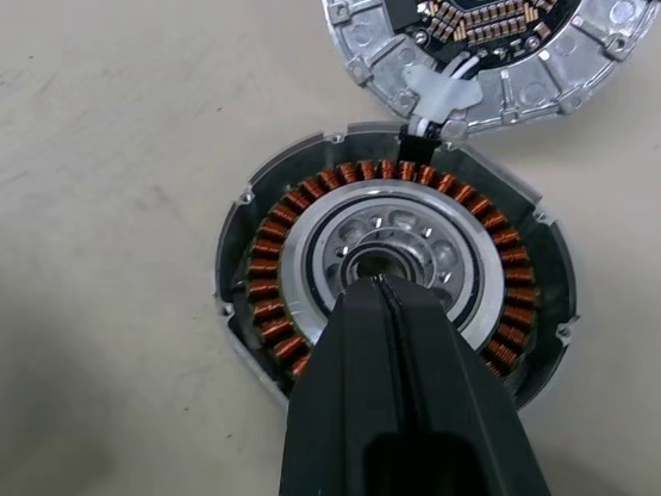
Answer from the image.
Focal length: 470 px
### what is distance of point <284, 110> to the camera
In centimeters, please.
18.4 centimeters.

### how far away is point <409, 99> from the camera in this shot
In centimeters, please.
14.4 centimeters.

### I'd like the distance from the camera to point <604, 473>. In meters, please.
0.127 meters.

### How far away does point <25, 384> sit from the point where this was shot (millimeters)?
134 millimeters.

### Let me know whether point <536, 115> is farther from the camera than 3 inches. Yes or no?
Yes.

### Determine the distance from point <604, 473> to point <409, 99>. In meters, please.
0.118 meters.

